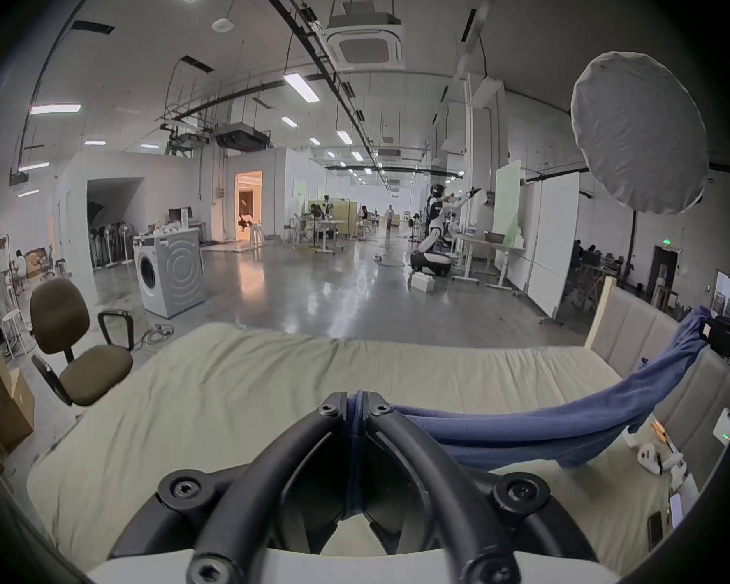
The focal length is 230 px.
Between the spot at pixel (542, 231) and the washing machine at (170, 270), the one closer to the camera is the washing machine at (170, 270).
Straight-line distance, the spot at pixel (545, 271) to the washing machine at (170, 270): 13.9 ft.
The camera depth at the spot at pixel (432, 311) is 8.0 ft.
Comparing the spot at pixel (305, 237) with the spot at pixel (545, 271), the nearer to the camera is the spot at pixel (545, 271).
